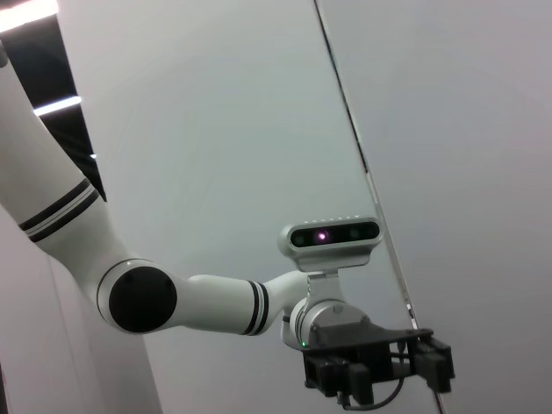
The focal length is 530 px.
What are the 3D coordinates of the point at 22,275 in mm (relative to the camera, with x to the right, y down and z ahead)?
(-660, 180, 1405)

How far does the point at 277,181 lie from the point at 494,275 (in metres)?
0.318

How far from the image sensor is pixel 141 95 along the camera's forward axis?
0.823 m

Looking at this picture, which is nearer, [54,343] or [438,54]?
[438,54]

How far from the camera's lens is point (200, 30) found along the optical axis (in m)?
0.805

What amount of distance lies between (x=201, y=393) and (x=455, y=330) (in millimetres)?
362

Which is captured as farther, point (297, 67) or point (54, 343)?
point (54, 343)

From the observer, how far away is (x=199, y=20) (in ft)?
2.644

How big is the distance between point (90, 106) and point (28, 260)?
72.5 cm

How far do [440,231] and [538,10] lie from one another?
324 millimetres

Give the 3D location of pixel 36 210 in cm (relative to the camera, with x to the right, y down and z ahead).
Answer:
(-20.1, 0.3, 45.2)

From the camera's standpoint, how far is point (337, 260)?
51.0cm

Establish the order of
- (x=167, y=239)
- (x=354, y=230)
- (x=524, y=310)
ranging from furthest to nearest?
1. (x=167, y=239)
2. (x=524, y=310)
3. (x=354, y=230)

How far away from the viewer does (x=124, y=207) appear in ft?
2.687

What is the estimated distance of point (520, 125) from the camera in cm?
70.8

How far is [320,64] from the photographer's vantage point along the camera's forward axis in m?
0.763

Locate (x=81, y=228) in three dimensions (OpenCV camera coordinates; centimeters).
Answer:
(-17.0, 1.9, 46.8)

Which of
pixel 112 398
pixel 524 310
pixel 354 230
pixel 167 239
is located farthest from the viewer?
pixel 112 398

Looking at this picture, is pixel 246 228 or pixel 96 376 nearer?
pixel 246 228

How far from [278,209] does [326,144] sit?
0.115m

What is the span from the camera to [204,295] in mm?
518

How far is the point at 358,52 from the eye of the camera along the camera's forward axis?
753 millimetres

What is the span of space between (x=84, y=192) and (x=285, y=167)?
0.347 m
